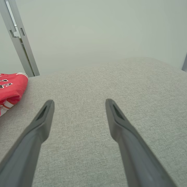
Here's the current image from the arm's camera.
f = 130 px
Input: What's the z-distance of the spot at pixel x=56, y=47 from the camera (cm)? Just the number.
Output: 66.5
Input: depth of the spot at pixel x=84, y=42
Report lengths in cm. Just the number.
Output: 68.7
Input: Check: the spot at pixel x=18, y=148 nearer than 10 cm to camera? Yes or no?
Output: yes
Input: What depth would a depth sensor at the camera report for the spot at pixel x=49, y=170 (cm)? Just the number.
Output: 17.1
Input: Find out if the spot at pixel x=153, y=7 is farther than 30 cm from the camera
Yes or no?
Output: yes
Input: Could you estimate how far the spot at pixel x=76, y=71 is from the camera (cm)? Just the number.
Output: 42.8
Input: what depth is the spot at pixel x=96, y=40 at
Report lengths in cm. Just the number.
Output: 69.8
